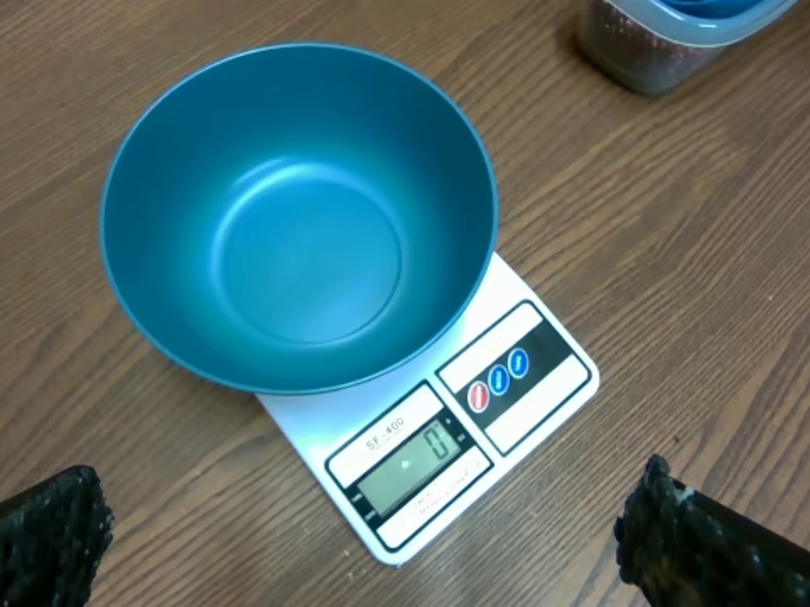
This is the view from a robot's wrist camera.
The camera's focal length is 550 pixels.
* **tool tip to the teal bowl at (299,218):** 8.8 inches
* **distance, fingertips to the white scale at (409,440):** 7.3 inches
